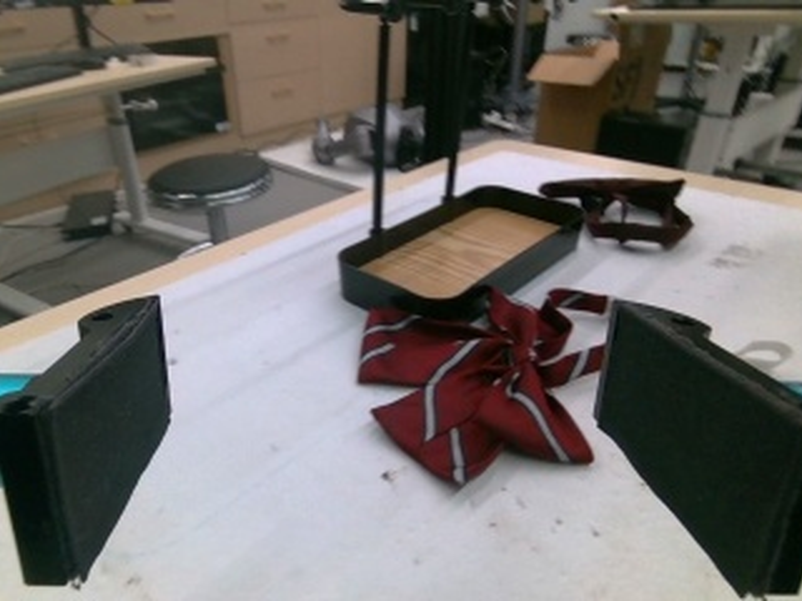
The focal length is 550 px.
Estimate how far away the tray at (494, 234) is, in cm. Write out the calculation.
Real span ≈ 19.0 cm
Edges: (338, 260), (579, 228)
Span in pixels = √((579 − 338)² + (260 − 228)²) = 243 px
Distance = focal length × real span / span in pixels = 550 × 19.0 / 243 = 43.0 cm
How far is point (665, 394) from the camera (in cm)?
8.1
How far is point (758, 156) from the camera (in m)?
2.226
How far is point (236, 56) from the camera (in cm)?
278.0
